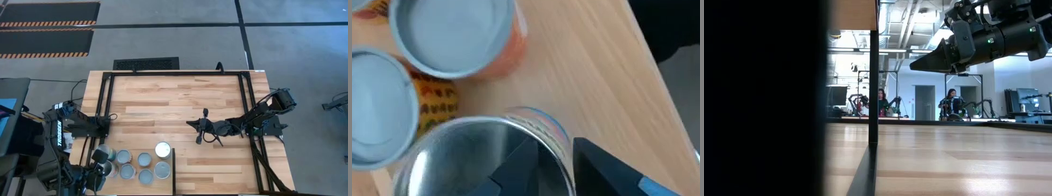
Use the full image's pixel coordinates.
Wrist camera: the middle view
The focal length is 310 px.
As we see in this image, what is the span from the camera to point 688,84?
1.021 m

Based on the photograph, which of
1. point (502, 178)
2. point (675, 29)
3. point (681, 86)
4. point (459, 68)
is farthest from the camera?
point (681, 86)

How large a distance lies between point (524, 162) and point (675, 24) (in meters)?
0.534

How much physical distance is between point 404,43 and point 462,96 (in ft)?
0.200

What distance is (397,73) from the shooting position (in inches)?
6.29

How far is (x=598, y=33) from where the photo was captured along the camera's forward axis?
0.195 meters

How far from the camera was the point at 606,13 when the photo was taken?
195 mm

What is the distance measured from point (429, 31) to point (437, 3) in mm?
15

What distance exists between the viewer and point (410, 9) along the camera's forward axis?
0.528 feet

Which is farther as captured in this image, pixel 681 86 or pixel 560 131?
pixel 681 86

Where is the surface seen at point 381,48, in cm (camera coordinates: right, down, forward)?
(-10.1, -3.4, 21.3)

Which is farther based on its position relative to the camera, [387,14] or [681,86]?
[681,86]

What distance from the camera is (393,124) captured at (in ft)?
0.531

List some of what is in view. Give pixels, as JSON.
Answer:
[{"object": "end can", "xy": [476, 176]}]

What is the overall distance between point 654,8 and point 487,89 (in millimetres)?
446

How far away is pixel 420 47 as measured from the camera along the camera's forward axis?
0.161 meters

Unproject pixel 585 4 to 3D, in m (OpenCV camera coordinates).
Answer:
(0.038, -0.060, 0.196)

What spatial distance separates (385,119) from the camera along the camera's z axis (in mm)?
165
